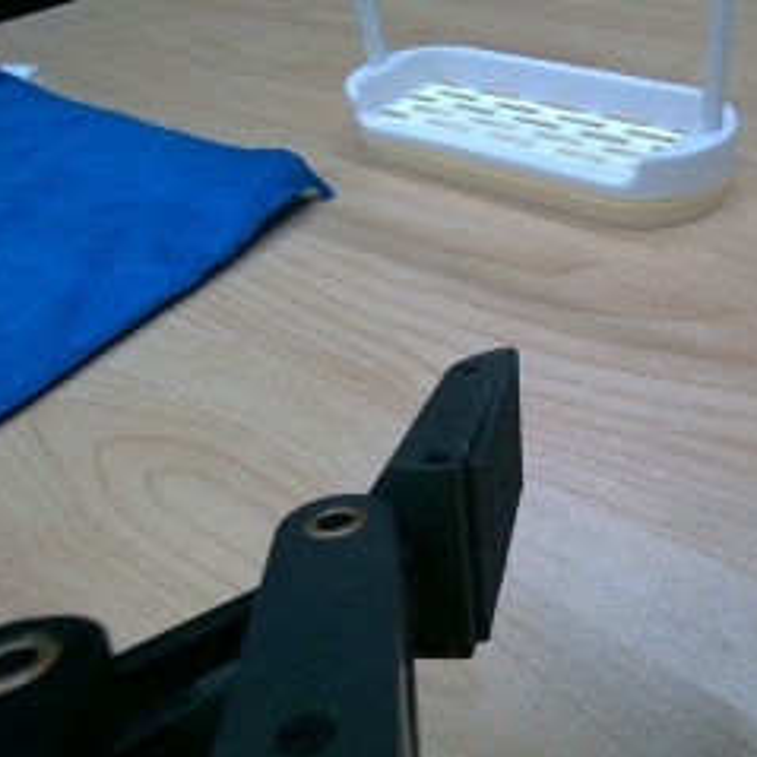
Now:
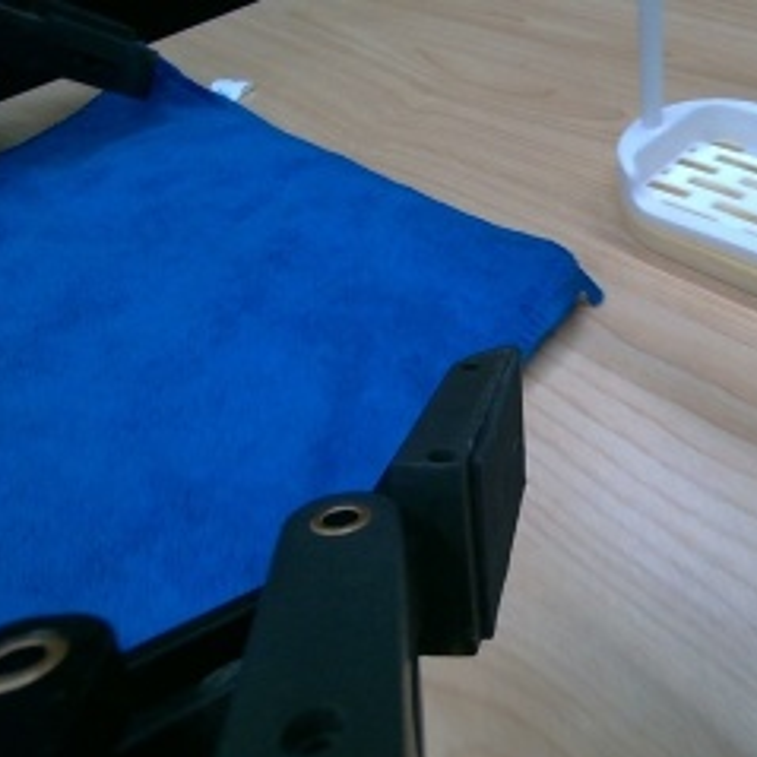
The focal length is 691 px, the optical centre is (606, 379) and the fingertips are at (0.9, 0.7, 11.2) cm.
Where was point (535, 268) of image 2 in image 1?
[268, 169]
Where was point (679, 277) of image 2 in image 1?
[399, 177]
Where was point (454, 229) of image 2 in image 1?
[212, 156]
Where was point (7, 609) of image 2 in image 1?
out of view
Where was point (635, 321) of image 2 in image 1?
[357, 208]
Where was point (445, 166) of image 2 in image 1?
[217, 118]
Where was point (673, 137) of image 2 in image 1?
[399, 76]
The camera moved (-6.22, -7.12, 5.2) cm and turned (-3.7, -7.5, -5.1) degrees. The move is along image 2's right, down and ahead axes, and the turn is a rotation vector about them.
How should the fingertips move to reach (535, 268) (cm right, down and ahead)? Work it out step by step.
Match in image 1: (268, 169)
Lens distortion: small
Corrected for the turn = (268, 169) rotated by (3.7, 7.5, 5.1) degrees = (389, 107)
Parallax in y = 107 - 268 = -161 px
Pixels from centre = 107 - 379 = -272 px
Depth = (focal length * move down - pixels from centre * move ahead) / parallax = (691 * (-7.12) - (-272) * 5.2) / (-161) = (-4919.92 - (-1414.4)) / (-161) = -3505.52 / (-161) = 21.8 cm
Right of the camera = (x - centre x) * depth / focal length = (535 - 606) * 21.8 / 691 = -2.2 cm
Down from the camera = (y - centre y) * depth / focal length = (268 - 379) * 21.8 / 691 = -3.5 cm
From the fingertips = (right, down, depth) - fingertips = (-2.2, -3.5, 21.8) - (0.9, 0.7, 11.2) = (-3.1, -4.2, 10.6) cm
If I closed now, would that point be between the fingertips? no
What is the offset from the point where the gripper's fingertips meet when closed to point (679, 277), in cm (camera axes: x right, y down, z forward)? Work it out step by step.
Match in image 1: (399, 177)
Lens distortion: small
Corrected for the turn = (399, 177) rotated by (3.7, 7.5, 5.1) degrees = (511, 120)
Parallax in x = 511 - 679 = -168 px
Pixels from centre = 511 - 606 = -95 px
Depth = (focal length * move right - pixels from centre * move ahead) / parallax = (691 * (-6.22) - (-95) * 5.2) / (-168) = (-4298.02 - (-494)) / (-168) = -3804.02 / (-168) = 22.6 cm
Right of the camera = (x - centre x) * depth / focal length = (679 - 606) * 22.6 / 691 = 2.4 cm
Down from the camera = (y - centre y) * depth / focal length = (277 - 379) * 22.6 / 691 = -3.3 cm
From the fingertips = (right, down, depth) - fingertips = (2.4, -3.3, 22.6) - (0.9, 0.7, 11.2) = (1.5, -4.0, 11.4) cm
If I closed now, would that point be between the fingertips? no
